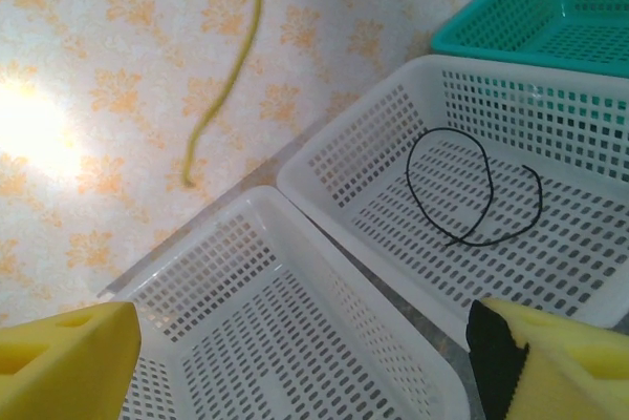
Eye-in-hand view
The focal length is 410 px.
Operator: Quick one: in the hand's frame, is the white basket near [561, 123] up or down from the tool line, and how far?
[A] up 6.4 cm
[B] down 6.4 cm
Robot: B
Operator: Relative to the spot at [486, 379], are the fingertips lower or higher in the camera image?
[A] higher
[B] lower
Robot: A
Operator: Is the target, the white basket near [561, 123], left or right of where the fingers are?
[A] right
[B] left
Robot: A
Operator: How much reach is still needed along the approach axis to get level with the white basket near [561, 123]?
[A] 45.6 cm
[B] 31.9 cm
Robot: B
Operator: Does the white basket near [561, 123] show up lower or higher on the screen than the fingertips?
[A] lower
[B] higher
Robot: B
